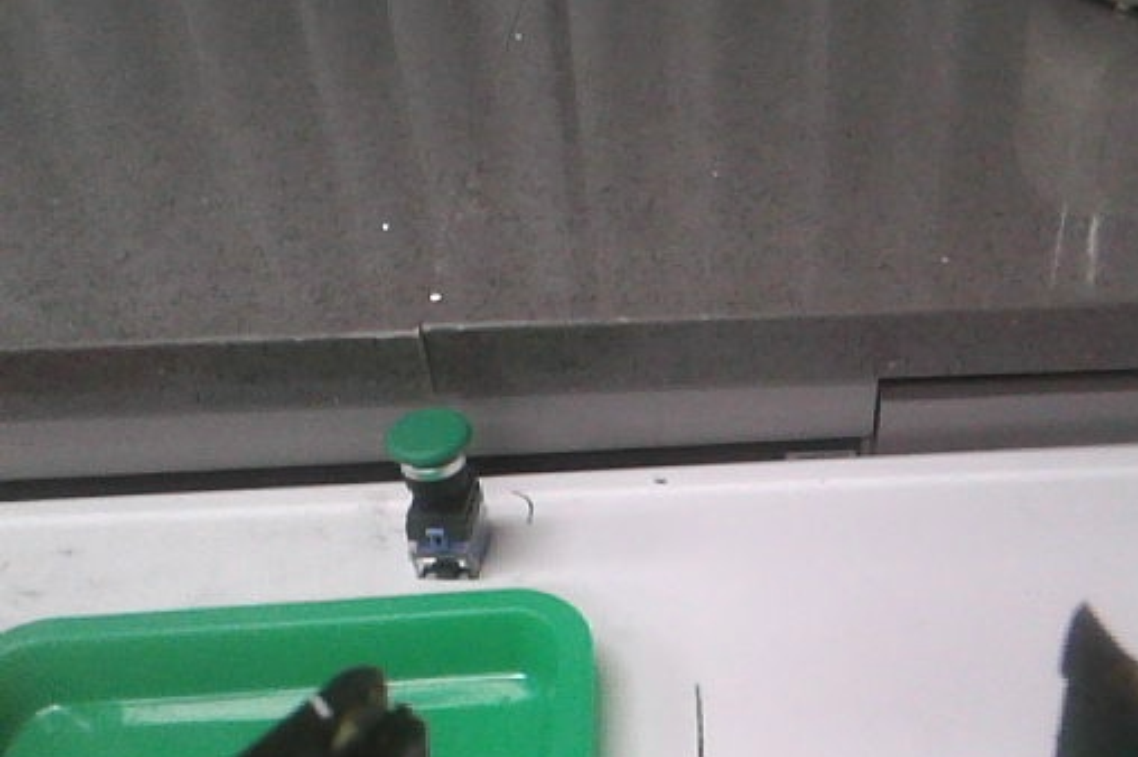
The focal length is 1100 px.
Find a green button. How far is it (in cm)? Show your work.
Location: (426, 440)
Endpoints: (386, 437), (471, 437)
Apparent size = 471 - 386 = 85 px
True size ≈ 3.8 cm
Distance = focal length × true size / apparent size = 1100 × 3.8 / 85 = 49.2 cm
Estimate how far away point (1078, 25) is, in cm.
87.1
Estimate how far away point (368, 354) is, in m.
0.534
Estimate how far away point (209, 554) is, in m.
0.548
